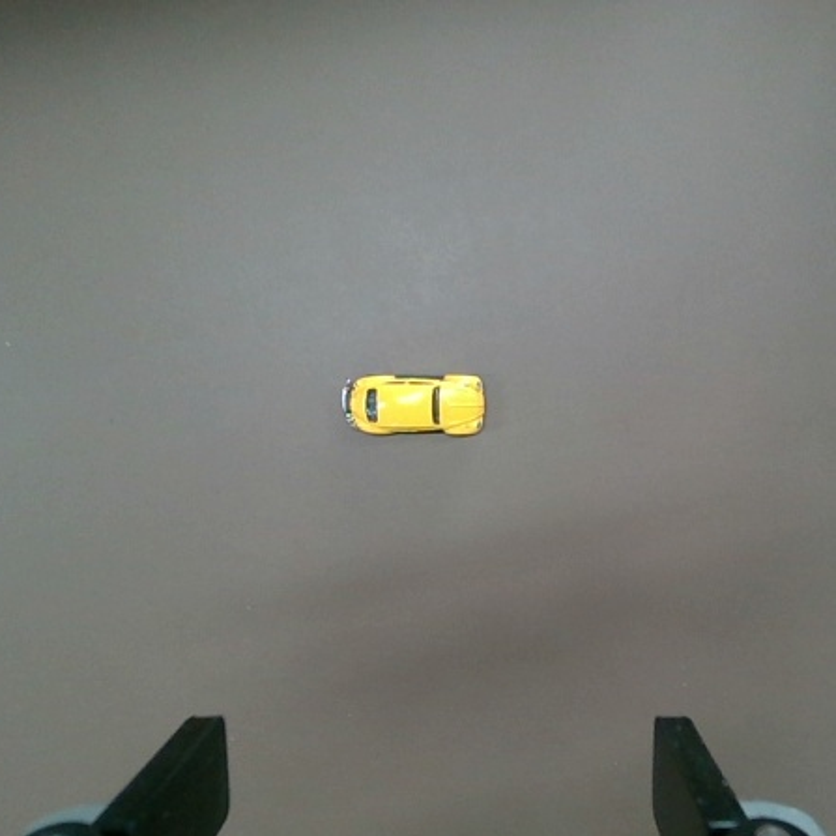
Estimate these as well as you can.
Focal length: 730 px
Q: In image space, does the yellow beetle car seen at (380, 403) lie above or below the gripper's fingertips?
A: Above.
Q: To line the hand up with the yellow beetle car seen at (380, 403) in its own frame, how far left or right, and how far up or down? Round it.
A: Left by 7 cm; up by 7 cm.
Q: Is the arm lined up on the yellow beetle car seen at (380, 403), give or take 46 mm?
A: No
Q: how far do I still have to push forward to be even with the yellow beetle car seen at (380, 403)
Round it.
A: 41 cm.
